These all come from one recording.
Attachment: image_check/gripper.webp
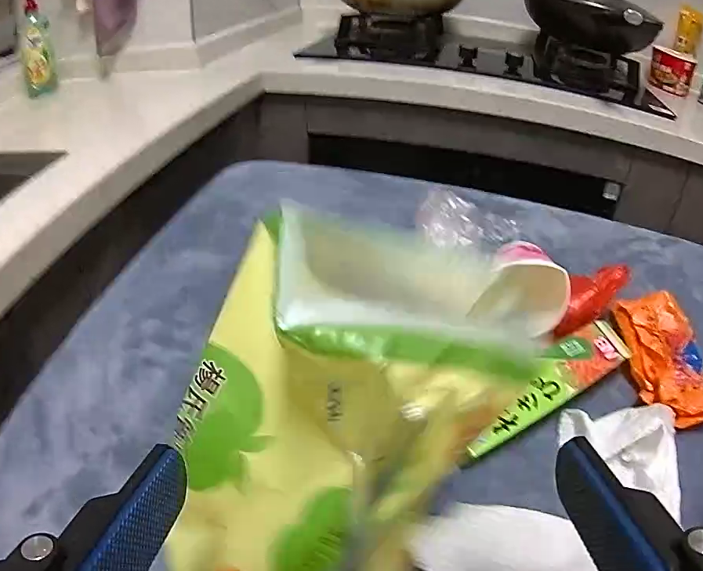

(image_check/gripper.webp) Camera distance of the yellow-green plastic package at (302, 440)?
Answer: 13.7 centimeters
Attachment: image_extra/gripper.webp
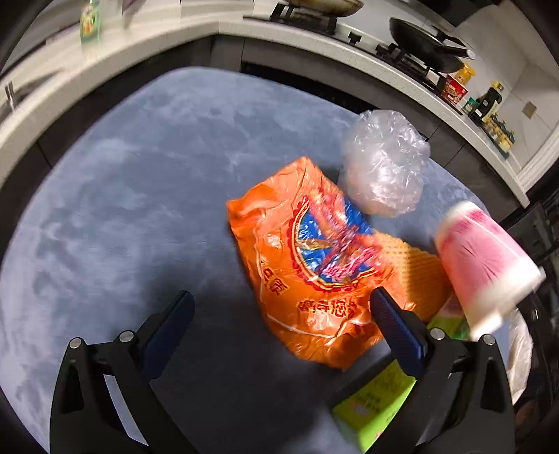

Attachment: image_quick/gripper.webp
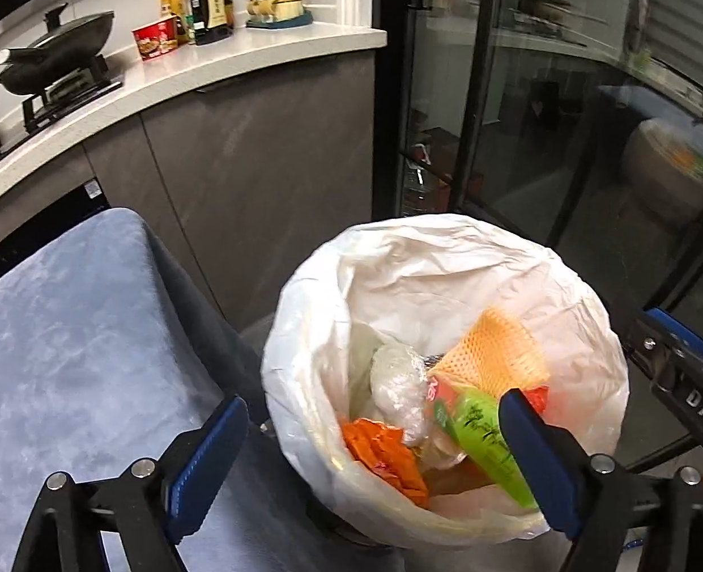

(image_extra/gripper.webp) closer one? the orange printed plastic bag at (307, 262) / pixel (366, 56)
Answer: The orange printed plastic bag at (307, 262)
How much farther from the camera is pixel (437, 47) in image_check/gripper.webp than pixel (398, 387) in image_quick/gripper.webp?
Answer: 63.7 centimeters
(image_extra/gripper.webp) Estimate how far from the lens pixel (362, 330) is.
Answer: 10.9 centimeters
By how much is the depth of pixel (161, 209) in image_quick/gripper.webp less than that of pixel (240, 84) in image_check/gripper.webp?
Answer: 10.4 centimeters
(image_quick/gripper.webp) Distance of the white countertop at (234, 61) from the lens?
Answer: 50.6 centimeters
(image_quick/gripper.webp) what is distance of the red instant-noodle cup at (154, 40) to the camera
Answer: 63.1 centimeters
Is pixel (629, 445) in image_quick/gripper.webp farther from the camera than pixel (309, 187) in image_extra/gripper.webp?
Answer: Yes
